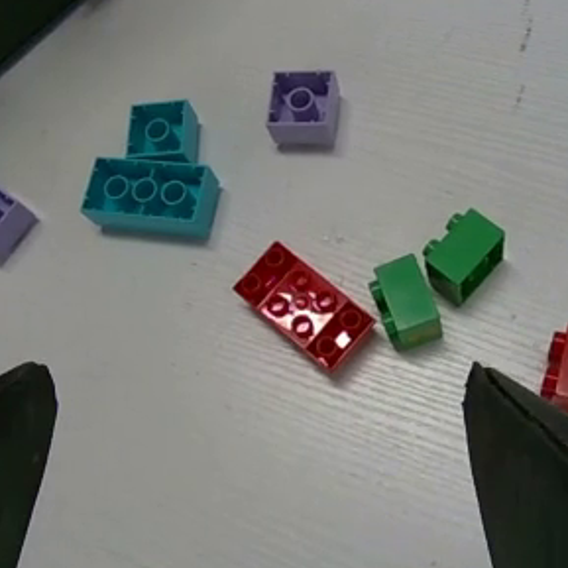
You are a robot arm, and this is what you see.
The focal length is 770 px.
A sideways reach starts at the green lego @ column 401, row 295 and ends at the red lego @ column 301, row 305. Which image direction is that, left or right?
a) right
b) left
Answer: b
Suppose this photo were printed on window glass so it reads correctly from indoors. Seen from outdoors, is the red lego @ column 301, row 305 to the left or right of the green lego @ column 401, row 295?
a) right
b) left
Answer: a
